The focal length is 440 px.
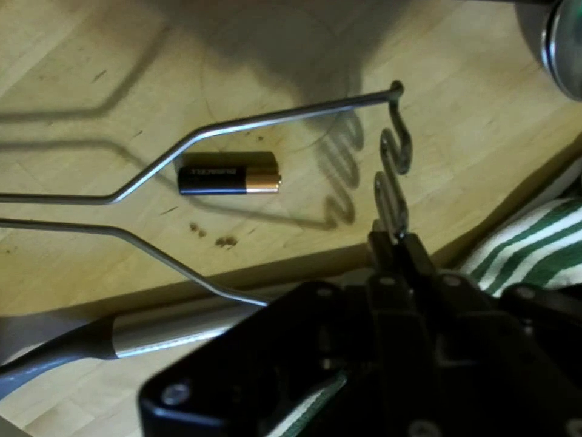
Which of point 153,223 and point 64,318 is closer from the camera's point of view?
point 153,223

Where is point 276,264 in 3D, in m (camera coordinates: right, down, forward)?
(-0.008, 0.026, 0.247)

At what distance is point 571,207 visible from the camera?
0.700 feet

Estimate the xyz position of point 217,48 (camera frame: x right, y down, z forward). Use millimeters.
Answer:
(-33, -76, 201)

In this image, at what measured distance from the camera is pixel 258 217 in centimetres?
23.5

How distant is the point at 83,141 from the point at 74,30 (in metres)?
0.049

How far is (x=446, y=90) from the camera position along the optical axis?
0.212m

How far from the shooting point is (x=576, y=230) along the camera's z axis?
0.220 metres

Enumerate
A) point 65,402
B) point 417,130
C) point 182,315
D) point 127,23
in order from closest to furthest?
1. point 127,23
2. point 417,130
3. point 182,315
4. point 65,402

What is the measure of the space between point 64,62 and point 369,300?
17.2 centimetres

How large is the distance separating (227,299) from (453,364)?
6.39 inches

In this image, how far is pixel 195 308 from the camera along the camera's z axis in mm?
243

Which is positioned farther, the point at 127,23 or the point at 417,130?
the point at 417,130

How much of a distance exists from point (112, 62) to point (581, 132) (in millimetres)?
230

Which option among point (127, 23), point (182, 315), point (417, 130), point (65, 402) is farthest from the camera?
point (65, 402)

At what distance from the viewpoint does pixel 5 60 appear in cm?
20.0

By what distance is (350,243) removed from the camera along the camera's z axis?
0.798ft

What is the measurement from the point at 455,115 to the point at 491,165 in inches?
1.37

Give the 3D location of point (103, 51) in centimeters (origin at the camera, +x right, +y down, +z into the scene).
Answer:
(-8.2, -7.4, 20.0)

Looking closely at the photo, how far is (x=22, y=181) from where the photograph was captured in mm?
223

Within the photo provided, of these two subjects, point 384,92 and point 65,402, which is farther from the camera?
point 65,402

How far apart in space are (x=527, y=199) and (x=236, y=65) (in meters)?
0.166

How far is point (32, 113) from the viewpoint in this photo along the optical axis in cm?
21.0
